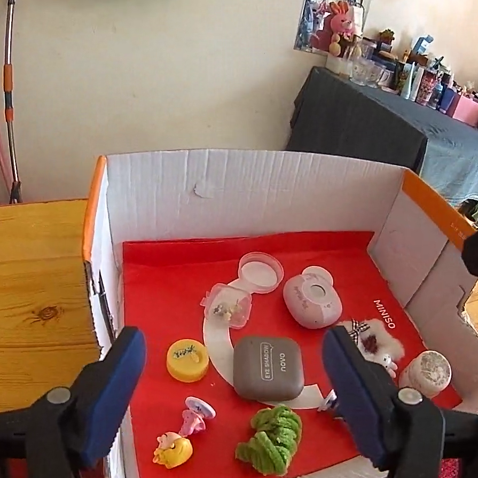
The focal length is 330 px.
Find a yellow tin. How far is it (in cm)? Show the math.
Location: (187, 358)
Opposite edges: (165, 361), (209, 361)
Size in the image = 209 - 165 = 44 px
Actual size ≈ 3.1 cm
Depth = focal length × actual size / size in the image = 330 × 3.1 / 44 = 23.2 cm
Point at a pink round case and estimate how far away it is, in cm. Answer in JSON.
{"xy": [312, 304], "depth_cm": 26.3}
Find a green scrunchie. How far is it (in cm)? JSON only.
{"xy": [271, 440], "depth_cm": 16.9}
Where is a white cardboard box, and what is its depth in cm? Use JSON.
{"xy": [250, 174], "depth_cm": 27.9}
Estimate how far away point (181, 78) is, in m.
1.117
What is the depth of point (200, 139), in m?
1.313
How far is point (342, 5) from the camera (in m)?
1.060
